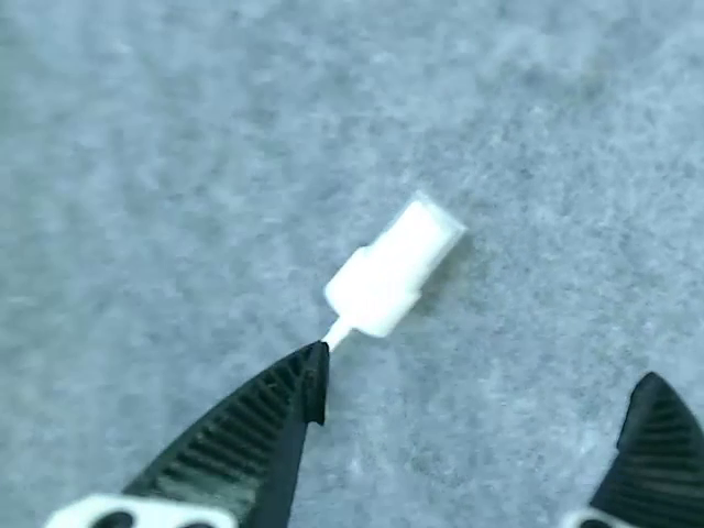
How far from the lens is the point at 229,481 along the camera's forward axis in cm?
8.4

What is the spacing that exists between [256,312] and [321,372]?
0.174 feet

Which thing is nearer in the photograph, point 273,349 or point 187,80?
point 187,80

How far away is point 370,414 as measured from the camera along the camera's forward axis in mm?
178

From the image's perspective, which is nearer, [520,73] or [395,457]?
[520,73]

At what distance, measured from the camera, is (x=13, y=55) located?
0.14 meters

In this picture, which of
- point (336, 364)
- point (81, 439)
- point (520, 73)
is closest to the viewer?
point (520, 73)

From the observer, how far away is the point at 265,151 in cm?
14.8

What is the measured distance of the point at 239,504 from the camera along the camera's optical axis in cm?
8.0

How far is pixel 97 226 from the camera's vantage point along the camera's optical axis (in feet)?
0.53

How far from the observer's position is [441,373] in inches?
6.66

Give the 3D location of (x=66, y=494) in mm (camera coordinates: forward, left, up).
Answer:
(208, 125, -97)

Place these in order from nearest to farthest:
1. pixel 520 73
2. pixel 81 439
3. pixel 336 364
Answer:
pixel 520 73 < pixel 336 364 < pixel 81 439

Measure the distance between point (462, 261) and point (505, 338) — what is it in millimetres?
30

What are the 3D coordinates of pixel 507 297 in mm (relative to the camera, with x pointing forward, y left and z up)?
(157, -45, -10)

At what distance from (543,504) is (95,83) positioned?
0.674 feet

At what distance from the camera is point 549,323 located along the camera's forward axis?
6.26 inches

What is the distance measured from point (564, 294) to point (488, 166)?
0.156 ft

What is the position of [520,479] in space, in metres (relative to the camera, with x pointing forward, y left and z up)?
(0.181, -0.057, -0.078)

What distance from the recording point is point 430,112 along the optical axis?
13.9cm

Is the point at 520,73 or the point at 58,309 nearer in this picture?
the point at 520,73

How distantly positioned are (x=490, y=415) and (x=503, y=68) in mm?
112

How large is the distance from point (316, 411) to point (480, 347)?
0.221 ft
